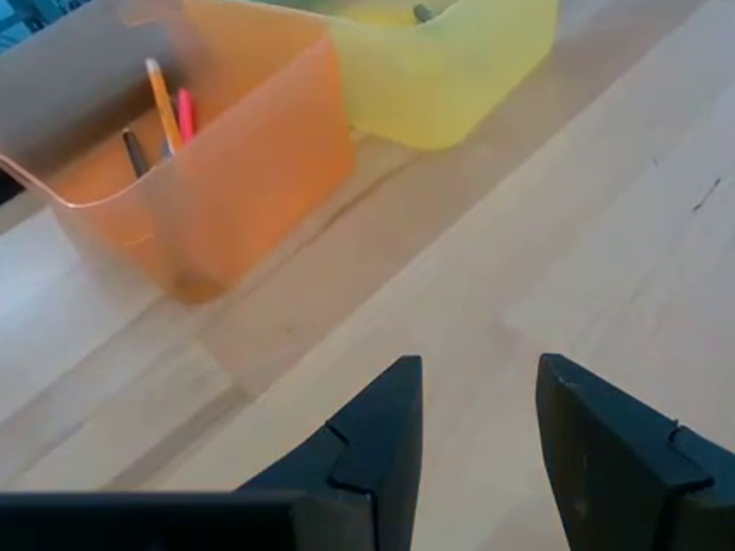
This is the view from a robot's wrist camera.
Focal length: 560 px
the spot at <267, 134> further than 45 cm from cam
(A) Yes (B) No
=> (B)
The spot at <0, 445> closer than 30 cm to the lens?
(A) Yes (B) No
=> (A)
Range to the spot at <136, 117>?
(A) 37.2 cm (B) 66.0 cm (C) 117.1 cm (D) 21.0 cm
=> (A)
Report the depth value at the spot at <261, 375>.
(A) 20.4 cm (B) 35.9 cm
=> (A)
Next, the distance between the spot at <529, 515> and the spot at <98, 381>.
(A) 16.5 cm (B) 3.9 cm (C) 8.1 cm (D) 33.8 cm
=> (A)
